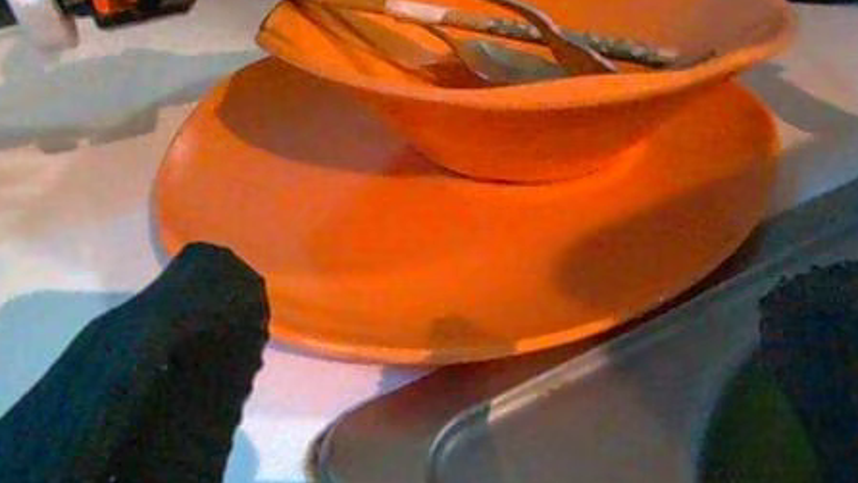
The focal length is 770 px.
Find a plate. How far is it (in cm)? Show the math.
Pixel: (391, 258)
Edges: (154, 201), (749, 231)
Apparent size = sqrt((749 - 154)^2 + (231 - 201)^2) = 596 px
Real size ≈ 19.4 cm
Distance = focal length * real size / apparent size = 770 * 19.4 / 596 = 25.1 cm
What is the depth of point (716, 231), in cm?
24.3
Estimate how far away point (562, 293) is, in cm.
22.5
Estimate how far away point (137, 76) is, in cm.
40.6
